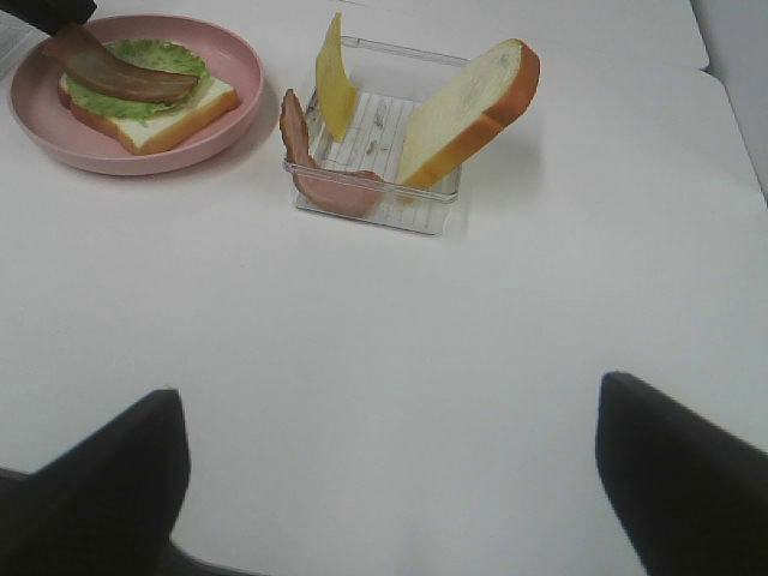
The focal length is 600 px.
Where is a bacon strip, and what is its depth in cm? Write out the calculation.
Pixel: (73, 47)
Edge pixels: (48, 41), (181, 99)
Apparent size = √((181 - 48)² + (99 - 41)²) = 145 px
Real size ≈ 12.1 cm
Depth = focal length · real size / apparent size = 600 · 12.1 / 145 = 50.1 cm
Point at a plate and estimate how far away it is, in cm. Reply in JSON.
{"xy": [76, 144], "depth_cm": 49.0}
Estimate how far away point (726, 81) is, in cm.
64.8
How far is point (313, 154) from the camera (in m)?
0.514
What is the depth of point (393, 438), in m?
0.362
